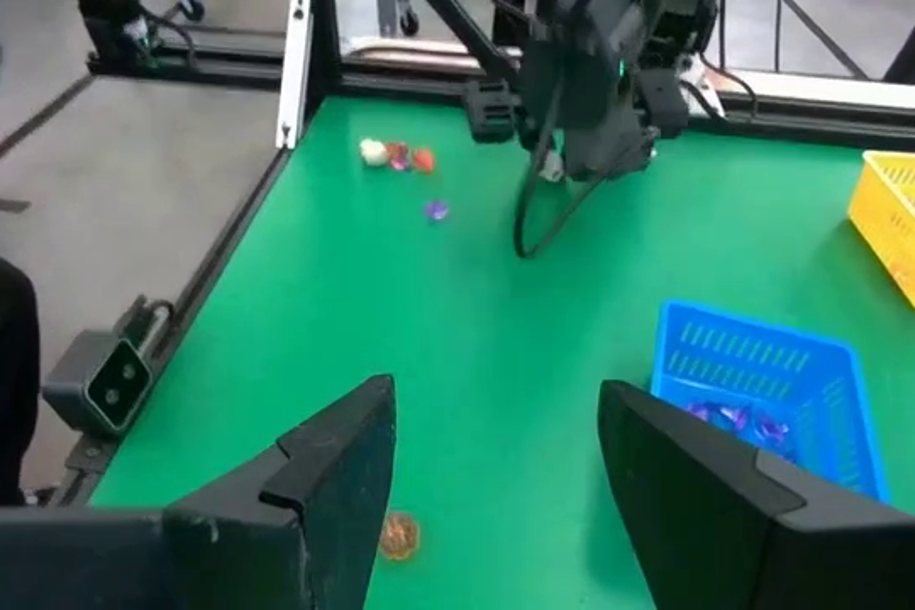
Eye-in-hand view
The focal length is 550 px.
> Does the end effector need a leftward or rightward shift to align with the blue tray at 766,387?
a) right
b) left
a
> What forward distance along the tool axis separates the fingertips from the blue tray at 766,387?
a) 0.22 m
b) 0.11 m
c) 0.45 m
a
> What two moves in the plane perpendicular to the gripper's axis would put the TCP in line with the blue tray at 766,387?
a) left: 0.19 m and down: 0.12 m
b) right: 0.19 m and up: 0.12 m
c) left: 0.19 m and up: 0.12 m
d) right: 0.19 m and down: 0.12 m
d
